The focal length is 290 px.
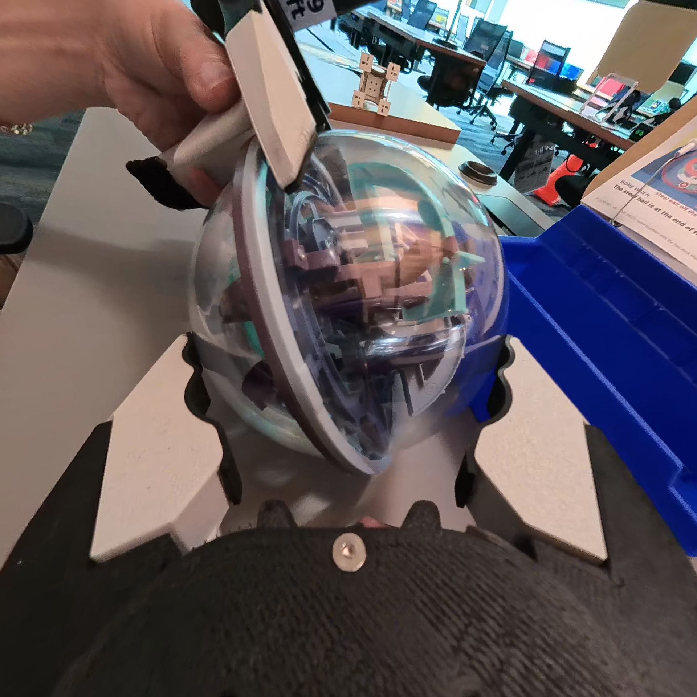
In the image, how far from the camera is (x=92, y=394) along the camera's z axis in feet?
0.581

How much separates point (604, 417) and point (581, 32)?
682.2cm

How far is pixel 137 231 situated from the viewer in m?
0.272

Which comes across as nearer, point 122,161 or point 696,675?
point 696,675

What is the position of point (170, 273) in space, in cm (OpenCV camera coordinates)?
(-15.3, -6.5, 25.1)

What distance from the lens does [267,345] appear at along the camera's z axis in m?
0.082

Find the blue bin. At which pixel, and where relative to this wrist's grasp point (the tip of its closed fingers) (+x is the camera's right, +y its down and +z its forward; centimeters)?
[603, 339], offset (27.1, 0.5, 15.7)

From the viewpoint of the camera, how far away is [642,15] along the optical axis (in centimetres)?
124.0

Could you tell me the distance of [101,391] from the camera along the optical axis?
0.180 meters

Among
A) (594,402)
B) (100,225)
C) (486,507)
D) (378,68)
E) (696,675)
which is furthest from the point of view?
(378,68)

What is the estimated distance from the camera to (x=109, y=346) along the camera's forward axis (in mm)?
198

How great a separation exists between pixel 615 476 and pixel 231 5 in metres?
0.185

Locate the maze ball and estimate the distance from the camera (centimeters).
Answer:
(351, 302), 9.2 centimeters

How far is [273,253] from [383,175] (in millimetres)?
54

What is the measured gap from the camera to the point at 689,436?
25.5 centimetres

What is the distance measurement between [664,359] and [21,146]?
8.351 feet

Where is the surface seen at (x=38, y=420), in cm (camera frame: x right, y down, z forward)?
(-17.2, 4.0, 16.2)

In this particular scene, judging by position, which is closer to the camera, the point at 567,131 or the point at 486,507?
the point at 486,507

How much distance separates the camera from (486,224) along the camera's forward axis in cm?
11.6
